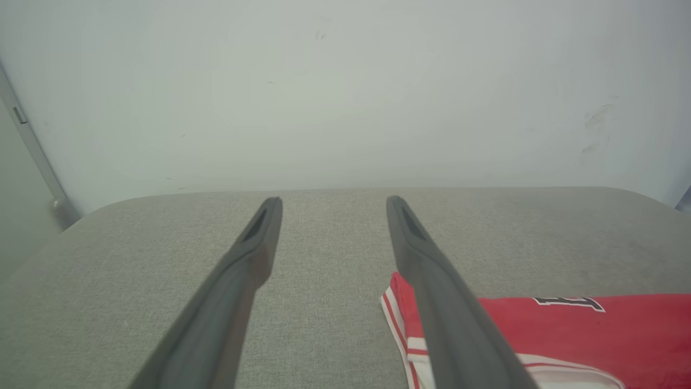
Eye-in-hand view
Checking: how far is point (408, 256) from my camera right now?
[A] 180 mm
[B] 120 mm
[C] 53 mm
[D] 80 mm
[D] 80 mm
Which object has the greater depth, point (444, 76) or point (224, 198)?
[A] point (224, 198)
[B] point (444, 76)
[B] point (444, 76)
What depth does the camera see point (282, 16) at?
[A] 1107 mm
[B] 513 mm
[B] 513 mm
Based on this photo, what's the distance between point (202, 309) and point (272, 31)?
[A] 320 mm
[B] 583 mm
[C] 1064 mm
[B] 583 mm
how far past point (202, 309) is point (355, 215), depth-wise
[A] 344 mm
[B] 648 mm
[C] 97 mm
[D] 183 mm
[A] 344 mm
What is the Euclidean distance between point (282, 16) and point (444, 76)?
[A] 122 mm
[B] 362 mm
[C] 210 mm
[B] 362 mm
